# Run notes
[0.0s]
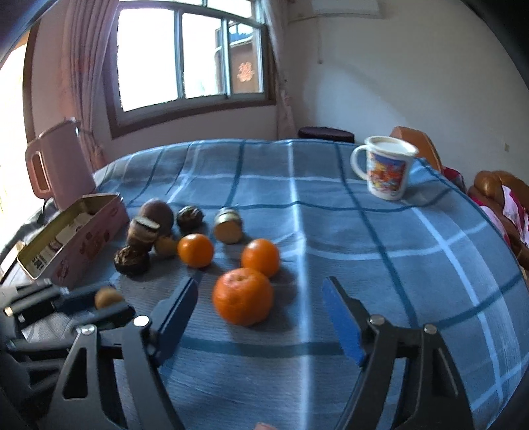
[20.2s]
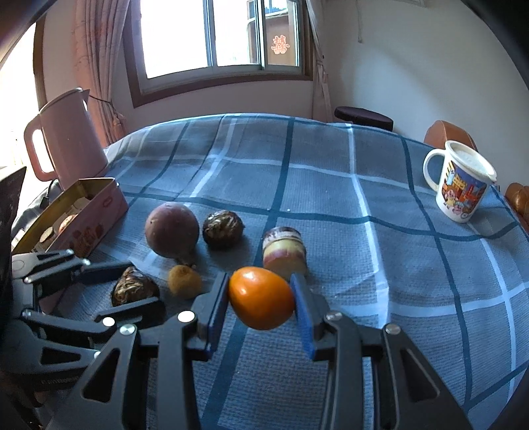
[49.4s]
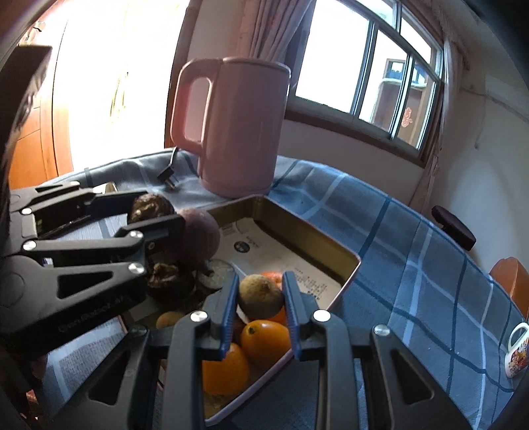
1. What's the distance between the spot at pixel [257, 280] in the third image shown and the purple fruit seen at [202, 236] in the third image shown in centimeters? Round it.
7 cm.
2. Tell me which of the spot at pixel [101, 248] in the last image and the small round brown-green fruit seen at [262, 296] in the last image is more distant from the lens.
The small round brown-green fruit seen at [262, 296] in the last image.
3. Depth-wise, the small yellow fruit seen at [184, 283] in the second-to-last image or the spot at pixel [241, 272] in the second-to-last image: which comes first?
The spot at pixel [241, 272] in the second-to-last image.
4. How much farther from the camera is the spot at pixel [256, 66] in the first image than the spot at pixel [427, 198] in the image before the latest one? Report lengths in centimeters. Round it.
157 cm.
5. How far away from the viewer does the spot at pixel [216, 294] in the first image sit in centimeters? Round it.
14 cm.
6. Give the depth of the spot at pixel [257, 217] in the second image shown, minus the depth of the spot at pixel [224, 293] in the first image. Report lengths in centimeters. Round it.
8 cm.
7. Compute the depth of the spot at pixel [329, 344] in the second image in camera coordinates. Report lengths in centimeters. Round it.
6 cm.
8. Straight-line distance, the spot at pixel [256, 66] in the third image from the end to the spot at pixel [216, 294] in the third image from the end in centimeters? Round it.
252 cm.
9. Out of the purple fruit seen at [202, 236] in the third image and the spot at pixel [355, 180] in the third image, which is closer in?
The purple fruit seen at [202, 236] in the third image.
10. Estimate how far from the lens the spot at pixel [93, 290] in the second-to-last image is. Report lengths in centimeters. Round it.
15 cm.
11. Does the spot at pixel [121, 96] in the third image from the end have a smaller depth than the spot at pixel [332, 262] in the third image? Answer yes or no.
No.
